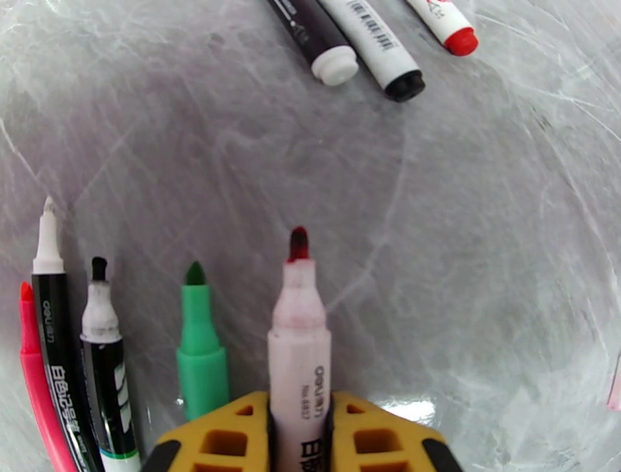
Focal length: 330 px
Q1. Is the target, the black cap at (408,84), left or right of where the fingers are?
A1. Right

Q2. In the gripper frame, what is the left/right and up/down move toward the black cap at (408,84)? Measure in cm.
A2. Right 3.3 cm / up 8.8 cm

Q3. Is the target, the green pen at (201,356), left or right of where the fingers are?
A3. Left

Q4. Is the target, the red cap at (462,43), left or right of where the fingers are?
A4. Right

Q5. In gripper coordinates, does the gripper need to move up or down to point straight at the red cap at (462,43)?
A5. Up

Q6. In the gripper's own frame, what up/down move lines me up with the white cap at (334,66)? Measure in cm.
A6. Up 9.2 cm

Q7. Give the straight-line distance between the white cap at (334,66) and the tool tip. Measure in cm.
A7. 10.4 cm

